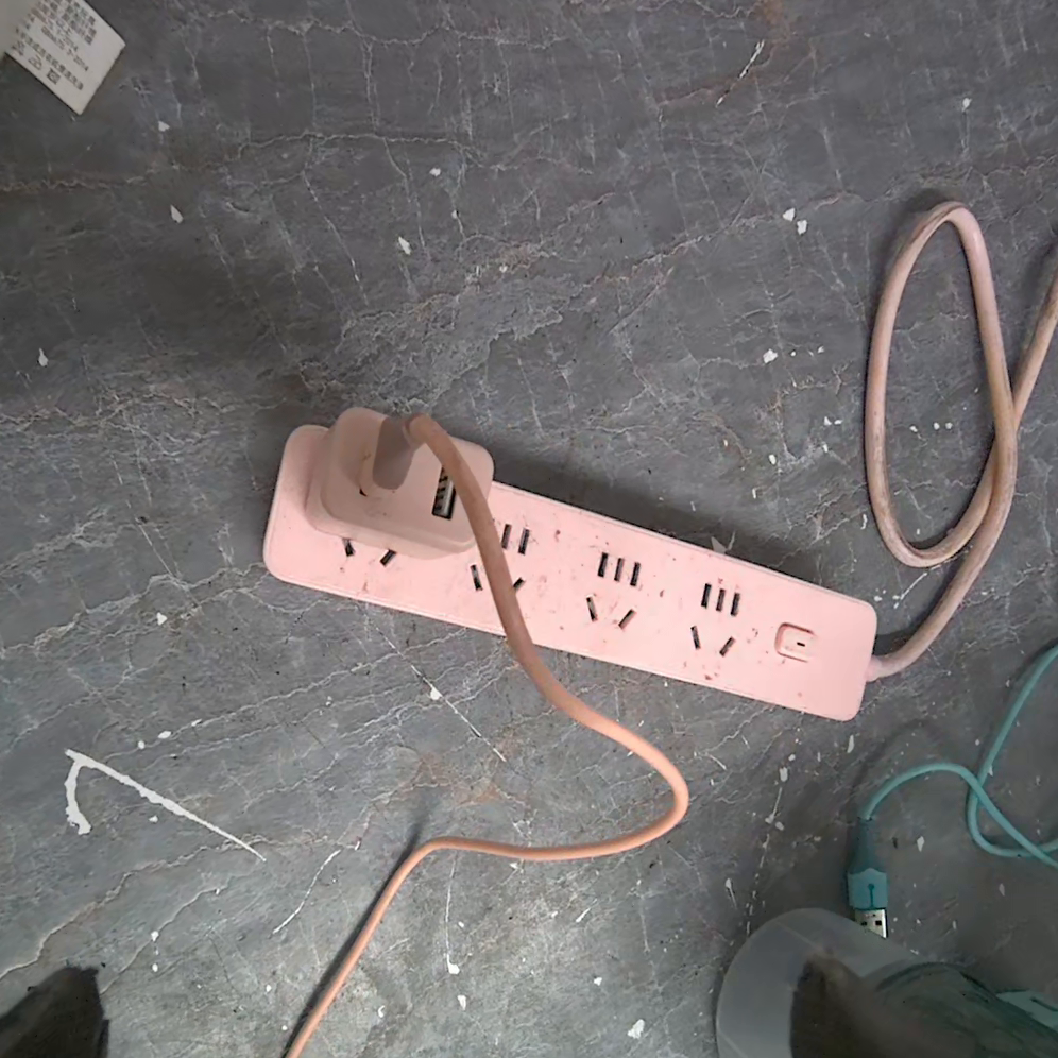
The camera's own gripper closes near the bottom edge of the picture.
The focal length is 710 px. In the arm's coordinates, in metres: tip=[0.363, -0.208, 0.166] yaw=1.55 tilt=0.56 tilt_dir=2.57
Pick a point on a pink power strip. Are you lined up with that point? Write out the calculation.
Pink power strip: at (635, 599)
Going straight down, the gripper lands at: (305, 768)
Error right in the picture ≈ 0.107 m
Error up in the picture ≈ 0.053 m
Picture right, in the arm's axes = (cos(yaw), sin(yaw)) = (cos(1.55), sin(1.55)) = (0.021, 1.000)
Picture up, in the arm's axes = (-sin(yaw), cos(yaw)) = (-1.000, 0.021)
Move = error right × picture right + error up × picture up = 0.107 × (0.021, 1.000) + 0.053 × (-1.000, 0.021) = (-0.051, 0.108) m
Goal = tip + move = (0.363, -0.208) + (-0.051, 0.108) = (0.312, -0.100) m
Length of the move = √((-0.051)² + 0.108²) = 0.119 m
Lined up (within 0.02 m)? 0.119 ≥ 0.02, so no
